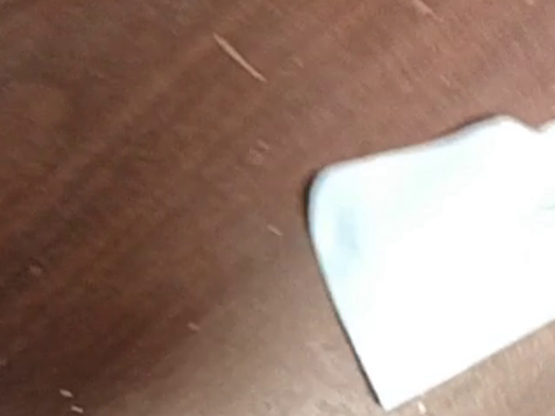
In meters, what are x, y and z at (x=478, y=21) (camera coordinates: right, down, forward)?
(0.070, -0.065, 0.192)

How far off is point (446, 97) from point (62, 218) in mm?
127

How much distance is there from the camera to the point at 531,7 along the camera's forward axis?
197mm

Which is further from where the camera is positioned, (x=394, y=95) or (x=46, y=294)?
(x=394, y=95)

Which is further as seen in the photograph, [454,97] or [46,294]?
[454,97]

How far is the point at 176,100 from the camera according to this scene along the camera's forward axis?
175 mm

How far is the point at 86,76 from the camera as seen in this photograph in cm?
17.1

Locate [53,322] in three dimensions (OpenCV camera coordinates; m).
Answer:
(-0.066, 0.033, 0.164)

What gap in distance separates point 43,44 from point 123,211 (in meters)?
0.059

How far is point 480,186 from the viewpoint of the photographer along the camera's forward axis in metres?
0.188

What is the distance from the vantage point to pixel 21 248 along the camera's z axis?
0.539ft

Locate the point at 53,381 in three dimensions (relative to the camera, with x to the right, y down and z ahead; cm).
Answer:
(-6.7, 5.2, 16.3)

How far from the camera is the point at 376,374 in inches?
7.01

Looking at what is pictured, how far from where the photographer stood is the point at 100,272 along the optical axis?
16.8 centimetres

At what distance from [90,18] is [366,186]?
100mm

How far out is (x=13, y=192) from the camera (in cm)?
16.5

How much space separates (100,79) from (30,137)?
2.8 centimetres

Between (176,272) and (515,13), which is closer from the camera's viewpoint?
(176,272)

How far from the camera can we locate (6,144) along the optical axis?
0.166 meters

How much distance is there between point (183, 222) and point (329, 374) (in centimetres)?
6.4

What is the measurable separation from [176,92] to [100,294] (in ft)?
0.212
